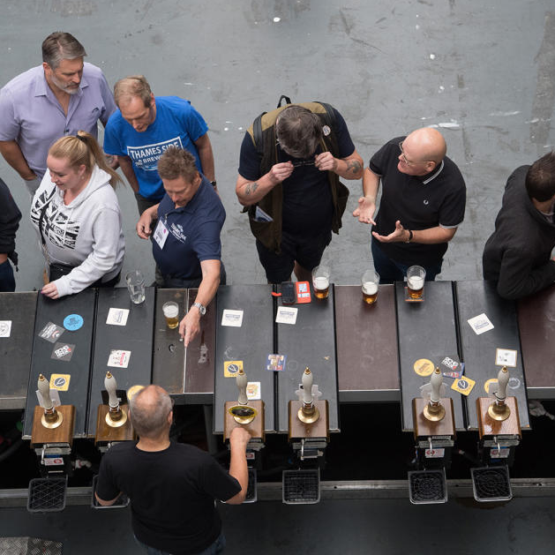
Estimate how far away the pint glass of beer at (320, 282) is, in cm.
389.4
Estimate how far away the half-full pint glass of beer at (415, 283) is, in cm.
390.2
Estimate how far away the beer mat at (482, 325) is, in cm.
385.9
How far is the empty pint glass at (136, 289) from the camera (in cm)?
389.3
